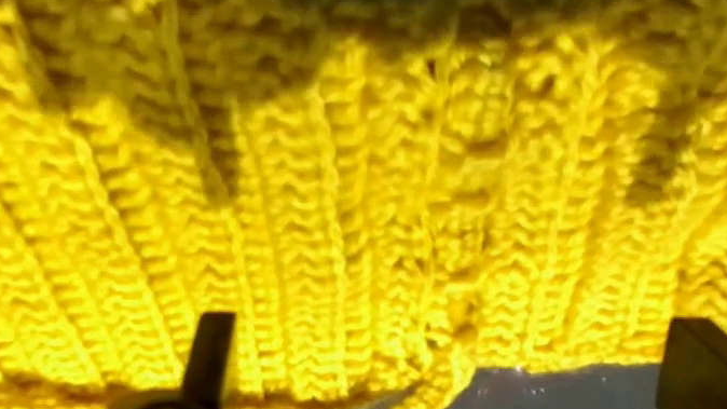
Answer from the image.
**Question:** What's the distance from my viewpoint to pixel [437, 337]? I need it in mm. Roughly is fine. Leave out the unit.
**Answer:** 218

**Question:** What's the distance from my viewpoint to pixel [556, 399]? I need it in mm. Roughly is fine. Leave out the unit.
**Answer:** 310

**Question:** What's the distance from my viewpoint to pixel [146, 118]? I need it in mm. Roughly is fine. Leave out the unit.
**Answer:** 151

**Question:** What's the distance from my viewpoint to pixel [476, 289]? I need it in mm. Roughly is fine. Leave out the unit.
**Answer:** 210

